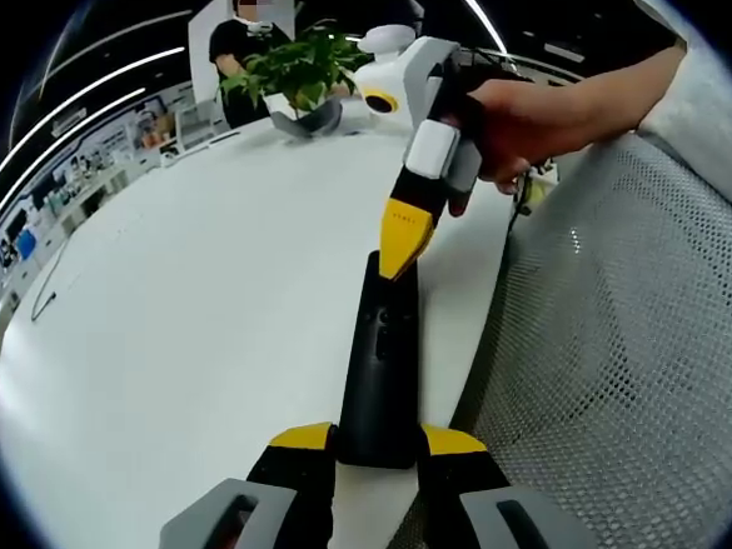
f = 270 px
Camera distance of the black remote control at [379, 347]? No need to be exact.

Depth: 14 centimetres.

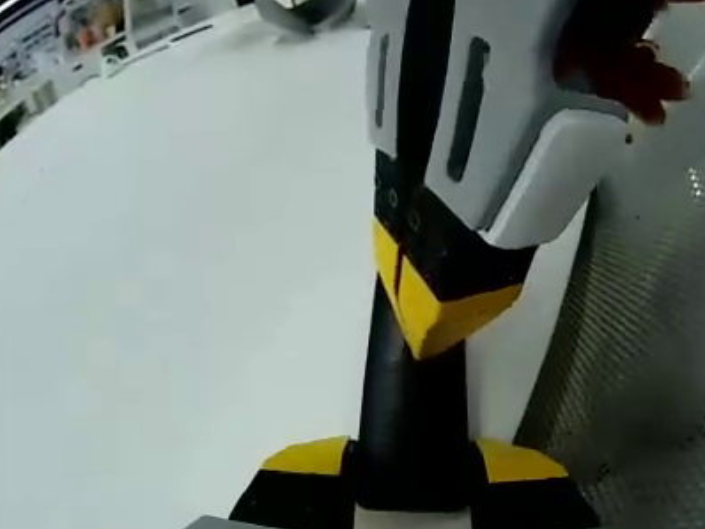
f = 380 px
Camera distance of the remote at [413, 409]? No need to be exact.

Depth: 11 centimetres.

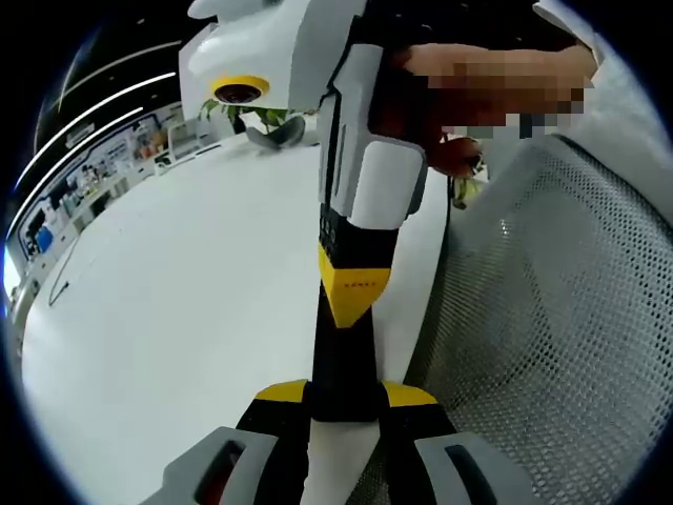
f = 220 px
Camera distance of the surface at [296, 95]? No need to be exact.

Depth: 8 centimetres.

